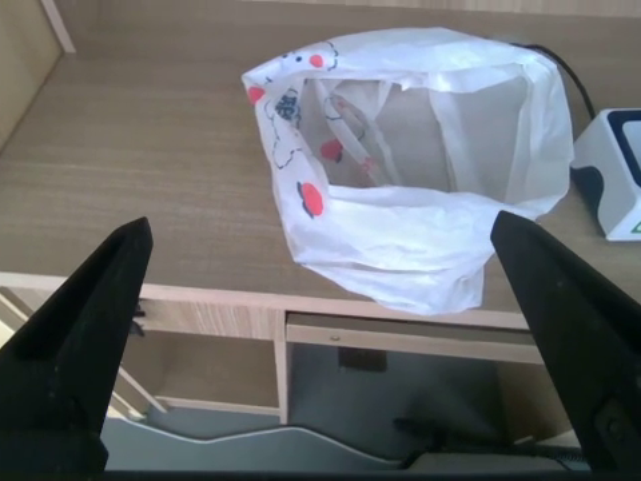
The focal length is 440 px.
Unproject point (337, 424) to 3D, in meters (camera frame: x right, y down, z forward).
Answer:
(0.035, 0.415, 0.987)

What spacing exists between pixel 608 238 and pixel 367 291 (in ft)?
0.787

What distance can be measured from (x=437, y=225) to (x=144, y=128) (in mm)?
332

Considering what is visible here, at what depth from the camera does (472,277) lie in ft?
1.209

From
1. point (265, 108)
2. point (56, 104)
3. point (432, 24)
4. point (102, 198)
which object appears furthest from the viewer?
point (432, 24)

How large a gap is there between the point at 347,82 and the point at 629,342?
464mm

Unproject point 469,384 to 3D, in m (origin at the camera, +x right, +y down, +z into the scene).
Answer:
(0.348, 0.340, 1.063)

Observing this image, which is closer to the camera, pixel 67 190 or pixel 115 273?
pixel 115 273

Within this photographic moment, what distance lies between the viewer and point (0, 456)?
5.9cm

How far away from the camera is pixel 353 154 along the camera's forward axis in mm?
440

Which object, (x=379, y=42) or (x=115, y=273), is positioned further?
(x=379, y=42)

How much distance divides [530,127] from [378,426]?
769mm

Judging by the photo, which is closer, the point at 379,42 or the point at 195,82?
the point at 379,42

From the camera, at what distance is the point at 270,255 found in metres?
0.387

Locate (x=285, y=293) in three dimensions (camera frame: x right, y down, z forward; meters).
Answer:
(-0.031, 0.044, 0.365)

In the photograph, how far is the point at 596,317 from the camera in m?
0.090

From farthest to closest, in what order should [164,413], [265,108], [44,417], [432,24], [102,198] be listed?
1. [164,413]
2. [432,24]
3. [102,198]
4. [265,108]
5. [44,417]

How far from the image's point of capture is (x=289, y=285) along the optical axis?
1.217 ft

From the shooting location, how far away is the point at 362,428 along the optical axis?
3.237 ft

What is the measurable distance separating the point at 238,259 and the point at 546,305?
0.302 meters

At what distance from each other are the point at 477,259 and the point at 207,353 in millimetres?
709

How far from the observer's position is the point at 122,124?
1.533ft

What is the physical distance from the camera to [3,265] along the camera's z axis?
362 mm
